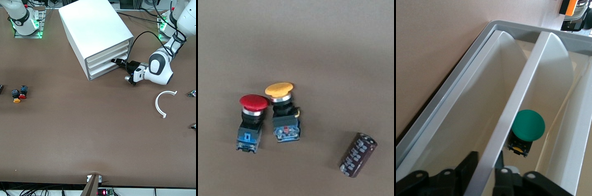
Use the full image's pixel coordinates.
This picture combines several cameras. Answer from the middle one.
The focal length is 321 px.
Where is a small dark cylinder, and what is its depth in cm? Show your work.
Pixel: (359, 153)
Opposite edges: (345, 174), (369, 136)
Size in the image = √((369 - 345)² + (174 - 136)²) = 45 px
True size ≈ 6.5 cm
Depth = focal length · true size / size in the image = 321 · 6.5 / 45 = 46.4 cm
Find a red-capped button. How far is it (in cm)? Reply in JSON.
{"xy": [252, 121], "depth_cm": 44.3}
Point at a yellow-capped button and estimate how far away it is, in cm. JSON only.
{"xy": [281, 112], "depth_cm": 44.1}
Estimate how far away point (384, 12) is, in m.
0.408
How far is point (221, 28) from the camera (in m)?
0.430
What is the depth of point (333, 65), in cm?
43.8
